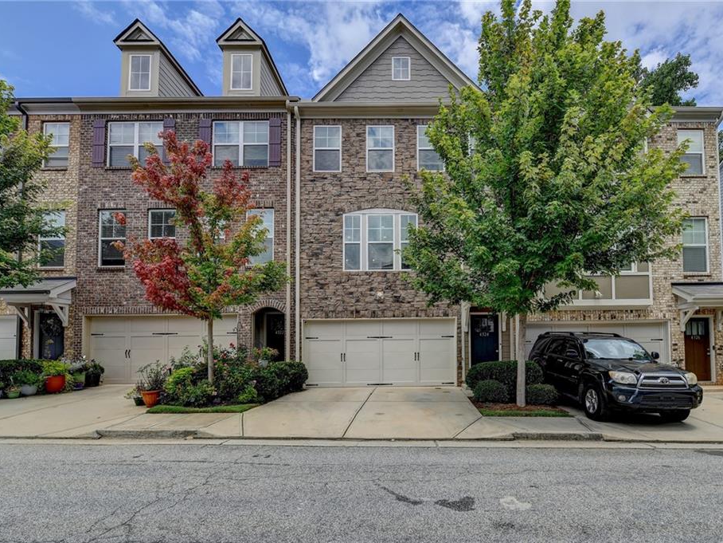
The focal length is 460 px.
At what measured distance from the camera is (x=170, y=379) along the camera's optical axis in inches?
429

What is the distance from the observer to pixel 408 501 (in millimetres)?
5015

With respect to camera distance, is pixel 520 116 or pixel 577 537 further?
pixel 520 116

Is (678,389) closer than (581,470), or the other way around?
(581,470)

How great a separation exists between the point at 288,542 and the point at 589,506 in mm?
3151

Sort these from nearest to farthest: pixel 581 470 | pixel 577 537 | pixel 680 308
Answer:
pixel 577 537 < pixel 581 470 < pixel 680 308

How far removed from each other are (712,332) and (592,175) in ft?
30.8

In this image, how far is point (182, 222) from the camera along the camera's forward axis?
36.2ft

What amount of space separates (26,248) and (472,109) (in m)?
13.2

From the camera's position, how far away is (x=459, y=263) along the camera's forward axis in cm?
1037

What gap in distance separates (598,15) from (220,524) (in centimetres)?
1156

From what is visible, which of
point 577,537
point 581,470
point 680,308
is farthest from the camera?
point 680,308

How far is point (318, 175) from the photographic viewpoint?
1532cm

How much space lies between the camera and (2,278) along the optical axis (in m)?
11.9

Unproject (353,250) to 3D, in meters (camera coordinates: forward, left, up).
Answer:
(15.10, 0.24, 0.68)

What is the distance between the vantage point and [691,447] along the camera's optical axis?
7.40 meters

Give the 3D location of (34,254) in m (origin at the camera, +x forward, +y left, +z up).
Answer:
(15.52, 10.74, 0.55)

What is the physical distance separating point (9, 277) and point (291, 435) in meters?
9.10

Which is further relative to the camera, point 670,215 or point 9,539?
point 670,215

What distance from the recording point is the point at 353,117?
15467 millimetres

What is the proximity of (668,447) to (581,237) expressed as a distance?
392cm

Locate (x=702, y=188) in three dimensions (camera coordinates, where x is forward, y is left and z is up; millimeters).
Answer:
(14888, -11405, 2770)

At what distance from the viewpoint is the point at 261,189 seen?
1539cm
